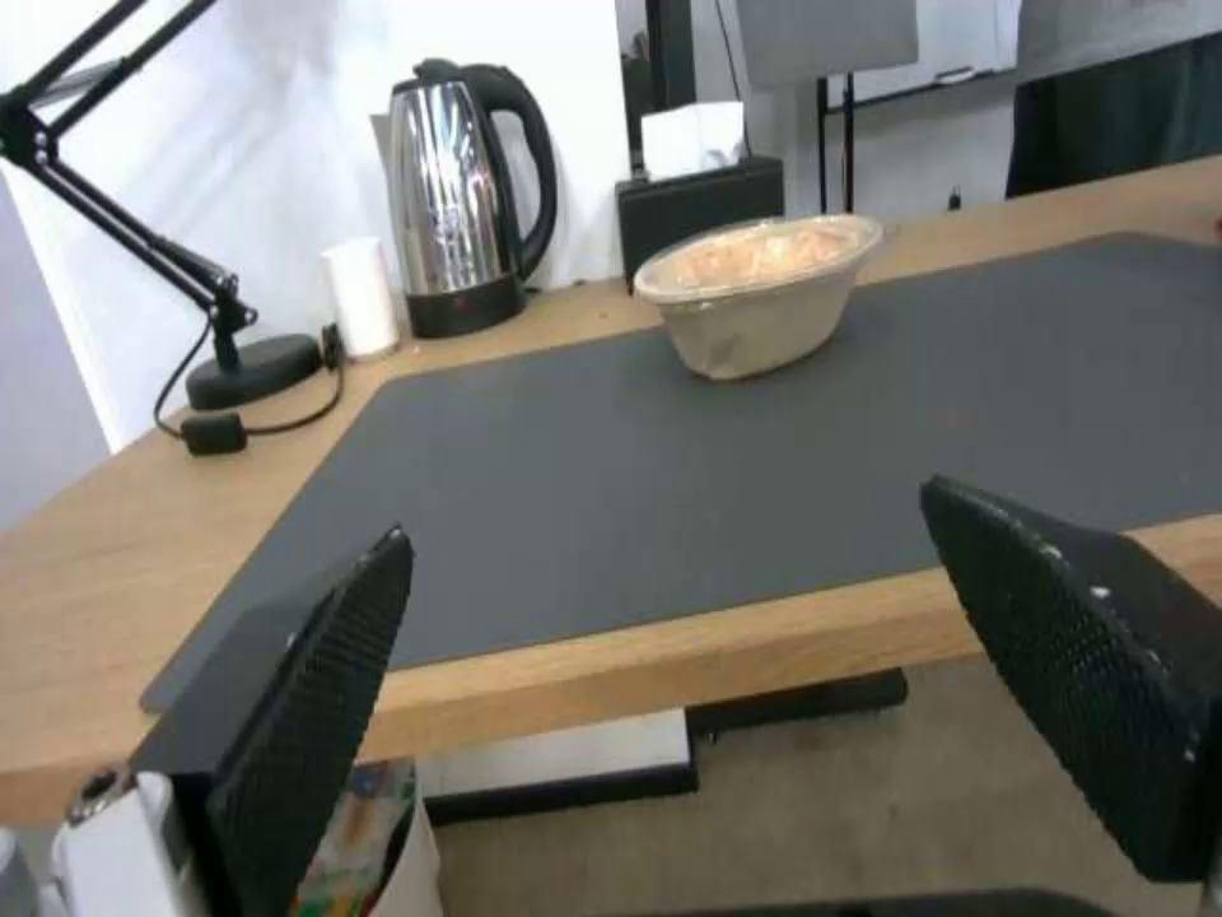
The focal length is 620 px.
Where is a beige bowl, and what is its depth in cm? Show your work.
Position in the image: (759, 292)
Edges: (665, 327), (874, 253)
Apparent size = sqrt((874 - 665)^2 + (327 - 253)^2) = 222 px
True size ≈ 15.7 cm
Distance = focal length * true size / apparent size = 620 * 15.7 / 222 = 43.8 cm
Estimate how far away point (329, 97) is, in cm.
79.4
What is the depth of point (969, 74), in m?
2.412
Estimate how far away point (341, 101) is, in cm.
79.7
